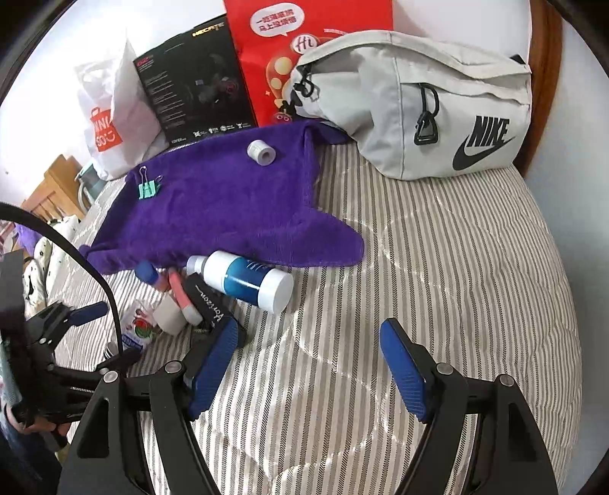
Compare the spot at (190, 212) with the spot at (385, 127): which one is closer to the camera?
the spot at (385, 127)
How far is the spot at (385, 127) located from the spot at (131, 373)?
~37 centimeters
Tell me how far it is between the spot at (343, 191) and the spot at (304, 193).
~6 centimeters
does the camera sit more than 50 centimeters from the spot at (304, 193)
Write 1 for yes and 0 for no.
0
ok so the spot at (131, 373) and the spot at (141, 230), which one is further away from the camera in this shot
the spot at (141, 230)
How far is the spot at (343, 191) from where the picture was taken?
~26 centimeters
what's the real distance the spot at (141, 230) to the spot at (372, 150)
~33 centimeters
i need the depth for the spot at (372, 150)
~25 centimeters
